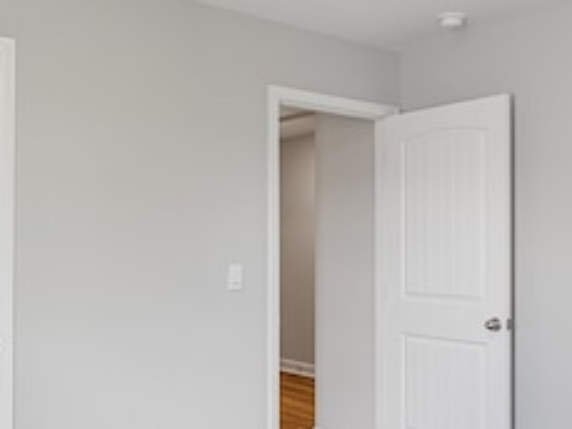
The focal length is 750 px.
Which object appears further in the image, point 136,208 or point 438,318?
point 438,318

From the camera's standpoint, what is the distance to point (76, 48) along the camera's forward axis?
3.00 meters

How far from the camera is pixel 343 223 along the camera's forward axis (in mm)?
4490

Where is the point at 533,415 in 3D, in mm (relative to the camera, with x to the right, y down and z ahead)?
(1157, 942, 3440)

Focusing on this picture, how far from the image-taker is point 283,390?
6.42 m

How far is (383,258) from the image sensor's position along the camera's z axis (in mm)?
4053

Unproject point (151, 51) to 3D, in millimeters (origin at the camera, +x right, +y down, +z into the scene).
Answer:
(-570, -690, 3215)

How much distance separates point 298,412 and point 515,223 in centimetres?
259

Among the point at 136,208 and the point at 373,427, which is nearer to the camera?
the point at 136,208

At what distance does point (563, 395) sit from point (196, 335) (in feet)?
5.50

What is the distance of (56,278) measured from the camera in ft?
9.54

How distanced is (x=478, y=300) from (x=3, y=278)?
212 cm

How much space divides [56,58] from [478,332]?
224 cm

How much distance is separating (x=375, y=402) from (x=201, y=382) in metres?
1.25

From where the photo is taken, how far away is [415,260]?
386 cm

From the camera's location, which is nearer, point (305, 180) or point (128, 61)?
point (128, 61)

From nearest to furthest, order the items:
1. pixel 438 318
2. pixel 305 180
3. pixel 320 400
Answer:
pixel 438 318 < pixel 320 400 < pixel 305 180

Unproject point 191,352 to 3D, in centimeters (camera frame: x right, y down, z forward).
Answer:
(-42, 62, 331)

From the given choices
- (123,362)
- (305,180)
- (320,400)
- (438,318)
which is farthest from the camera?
(305,180)

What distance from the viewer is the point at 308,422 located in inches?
202

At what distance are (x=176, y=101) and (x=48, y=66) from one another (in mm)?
573

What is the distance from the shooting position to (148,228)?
125 inches

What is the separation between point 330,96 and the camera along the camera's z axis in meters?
3.86
